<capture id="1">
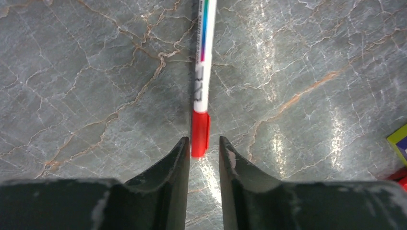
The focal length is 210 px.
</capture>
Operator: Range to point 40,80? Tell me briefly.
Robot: Roughly 5.2 in.
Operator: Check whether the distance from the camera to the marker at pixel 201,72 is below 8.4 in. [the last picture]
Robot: yes
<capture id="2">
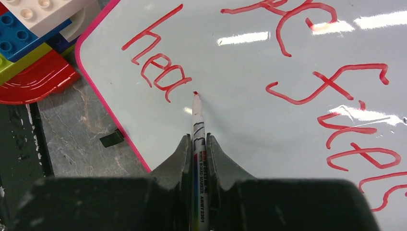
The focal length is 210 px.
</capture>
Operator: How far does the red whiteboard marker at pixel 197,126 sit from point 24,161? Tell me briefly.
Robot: About 8.4 in.
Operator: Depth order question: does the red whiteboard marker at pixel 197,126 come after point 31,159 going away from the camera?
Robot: no
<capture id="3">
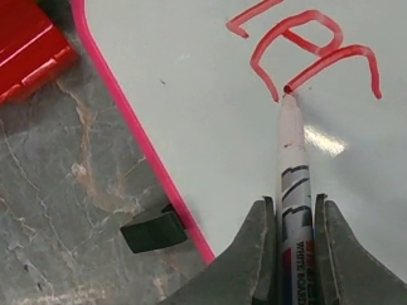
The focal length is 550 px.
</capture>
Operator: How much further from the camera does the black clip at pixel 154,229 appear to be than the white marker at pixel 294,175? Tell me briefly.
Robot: Around 3.0 in deeper.
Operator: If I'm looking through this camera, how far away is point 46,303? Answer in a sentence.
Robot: It's roughly 10.0 in from the lens.
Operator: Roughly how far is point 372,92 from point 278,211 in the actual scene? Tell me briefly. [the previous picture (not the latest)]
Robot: ~6.2 in
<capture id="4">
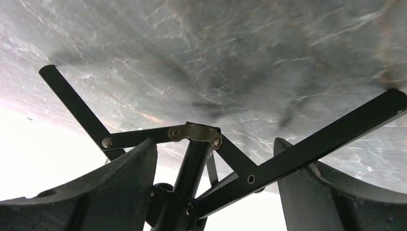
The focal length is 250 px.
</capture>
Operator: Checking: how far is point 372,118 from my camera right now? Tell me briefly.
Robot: Looks like 3.2 in.
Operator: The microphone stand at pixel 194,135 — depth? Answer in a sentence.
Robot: It's about 5.8 in away.
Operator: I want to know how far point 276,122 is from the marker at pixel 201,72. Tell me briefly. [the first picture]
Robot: roughly 3.2 in
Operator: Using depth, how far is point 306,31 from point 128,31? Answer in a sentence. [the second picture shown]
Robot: It's about 5.8 in.
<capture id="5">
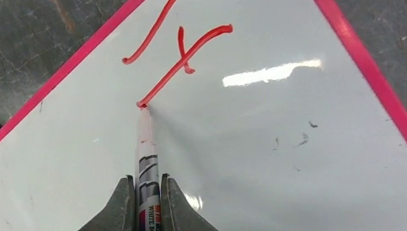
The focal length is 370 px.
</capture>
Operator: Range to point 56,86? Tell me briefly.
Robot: Maybe 8.2 in.
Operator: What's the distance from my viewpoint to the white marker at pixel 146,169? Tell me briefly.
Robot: Maybe 5.8 in.
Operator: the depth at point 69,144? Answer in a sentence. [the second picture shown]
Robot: I'd estimate 9.5 in.
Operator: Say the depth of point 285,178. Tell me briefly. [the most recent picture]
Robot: Estimated at 6.7 in.
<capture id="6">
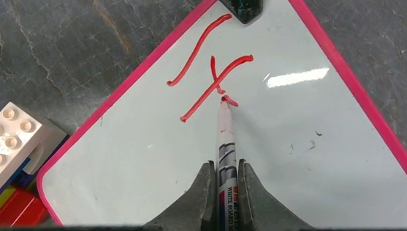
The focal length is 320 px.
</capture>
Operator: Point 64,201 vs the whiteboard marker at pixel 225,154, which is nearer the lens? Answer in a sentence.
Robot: The closer one is the whiteboard marker at pixel 225,154.
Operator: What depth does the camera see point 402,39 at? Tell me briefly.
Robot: Depth: 15.4 in.
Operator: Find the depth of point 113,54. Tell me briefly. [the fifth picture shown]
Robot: Looks like 7.5 in.
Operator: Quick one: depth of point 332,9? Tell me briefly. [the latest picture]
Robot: Maybe 15.4 in.
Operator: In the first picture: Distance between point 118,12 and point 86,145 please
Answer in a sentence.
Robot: I get 4.0 in.
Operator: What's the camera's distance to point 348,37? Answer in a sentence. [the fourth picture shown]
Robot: Its depth is about 2.5 in.
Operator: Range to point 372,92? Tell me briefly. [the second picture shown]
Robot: Roughly 5.6 in from the viewpoint.
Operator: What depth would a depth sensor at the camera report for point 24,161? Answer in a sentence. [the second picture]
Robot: It's 9.0 in away.
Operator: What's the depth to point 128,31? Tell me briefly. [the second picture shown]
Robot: About 7.4 in from the camera.
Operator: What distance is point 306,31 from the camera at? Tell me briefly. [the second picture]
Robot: 5.7 in.
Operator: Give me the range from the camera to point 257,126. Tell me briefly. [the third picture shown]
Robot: Roughly 7.7 in.
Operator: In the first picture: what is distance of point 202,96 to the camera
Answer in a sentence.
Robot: It's 5.8 in away.
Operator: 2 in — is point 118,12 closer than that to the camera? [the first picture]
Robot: no
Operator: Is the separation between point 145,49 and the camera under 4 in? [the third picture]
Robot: no
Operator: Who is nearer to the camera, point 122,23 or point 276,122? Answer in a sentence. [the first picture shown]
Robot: Point 122,23 is closest.
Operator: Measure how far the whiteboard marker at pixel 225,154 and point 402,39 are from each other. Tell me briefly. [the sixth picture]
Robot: approx 14.3 in
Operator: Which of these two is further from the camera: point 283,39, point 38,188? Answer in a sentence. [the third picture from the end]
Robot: That's point 38,188.
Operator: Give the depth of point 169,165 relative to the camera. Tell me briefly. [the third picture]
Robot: About 8.9 in from the camera.
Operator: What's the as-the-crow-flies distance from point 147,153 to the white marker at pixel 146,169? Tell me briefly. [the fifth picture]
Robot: Somewhere around 0.4 in.
